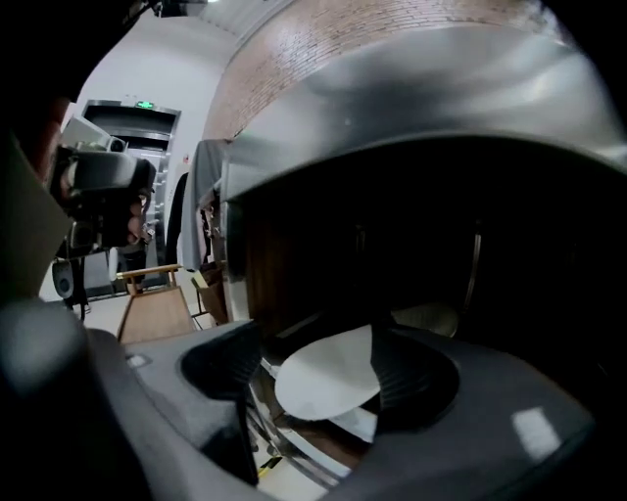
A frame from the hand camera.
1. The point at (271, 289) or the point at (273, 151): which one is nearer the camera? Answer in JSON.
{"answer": "point at (273, 151)"}
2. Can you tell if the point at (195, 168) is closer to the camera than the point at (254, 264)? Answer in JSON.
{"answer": false}
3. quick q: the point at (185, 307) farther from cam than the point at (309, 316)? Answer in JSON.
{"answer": true}
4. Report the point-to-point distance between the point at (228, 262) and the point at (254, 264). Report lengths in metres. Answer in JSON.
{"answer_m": 0.040}
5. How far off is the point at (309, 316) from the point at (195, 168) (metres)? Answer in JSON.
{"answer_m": 0.622}
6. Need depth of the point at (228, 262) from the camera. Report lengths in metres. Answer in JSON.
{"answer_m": 0.168}
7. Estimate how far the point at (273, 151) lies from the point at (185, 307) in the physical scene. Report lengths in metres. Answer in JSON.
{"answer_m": 0.654}
